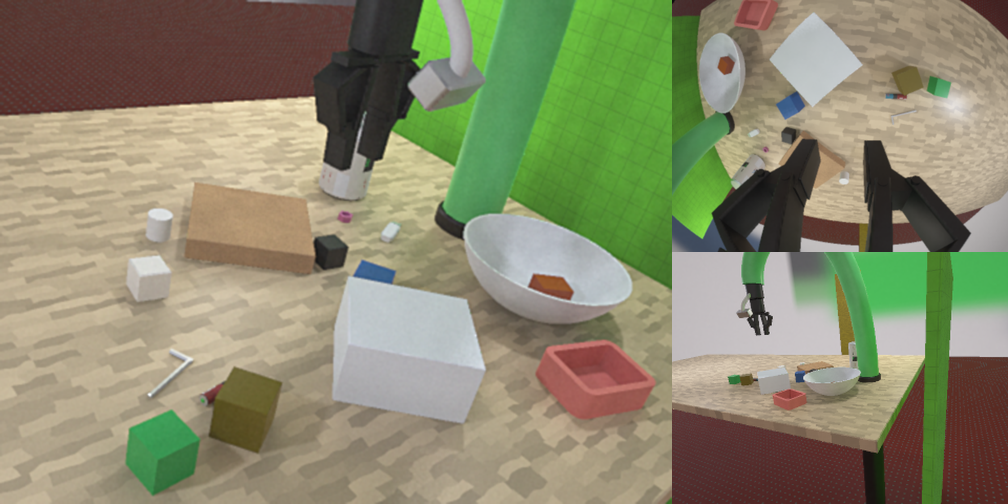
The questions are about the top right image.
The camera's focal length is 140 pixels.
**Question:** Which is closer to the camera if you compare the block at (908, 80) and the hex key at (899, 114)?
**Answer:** block

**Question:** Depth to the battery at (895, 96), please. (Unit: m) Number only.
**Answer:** 0.248

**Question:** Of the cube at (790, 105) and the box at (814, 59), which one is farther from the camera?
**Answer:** cube

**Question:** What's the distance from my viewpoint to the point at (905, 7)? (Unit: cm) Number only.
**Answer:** 17.1

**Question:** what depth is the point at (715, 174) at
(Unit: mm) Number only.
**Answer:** 470

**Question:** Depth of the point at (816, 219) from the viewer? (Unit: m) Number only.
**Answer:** 2.277

